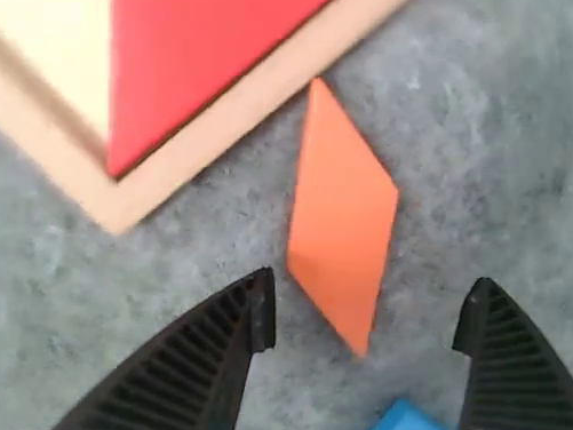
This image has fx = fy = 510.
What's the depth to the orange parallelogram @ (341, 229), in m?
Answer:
0.132 metres
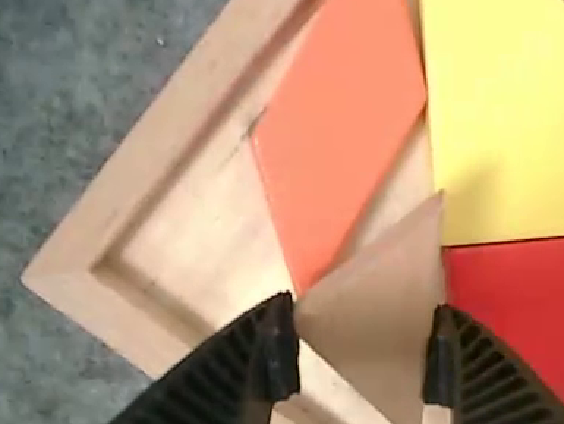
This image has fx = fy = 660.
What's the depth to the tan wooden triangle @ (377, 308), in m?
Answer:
0.115 metres
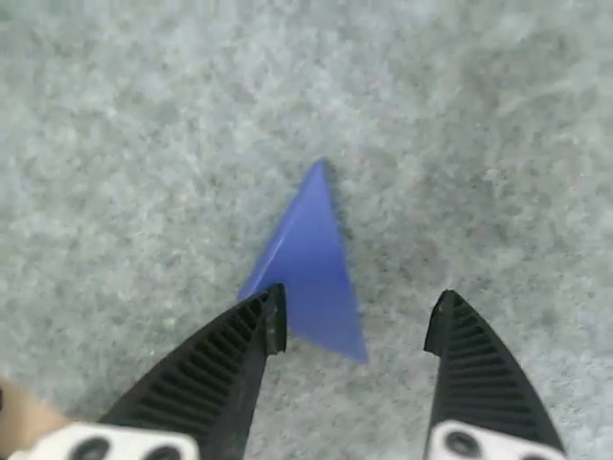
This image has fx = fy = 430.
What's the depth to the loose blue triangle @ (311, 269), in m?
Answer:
0.132 metres
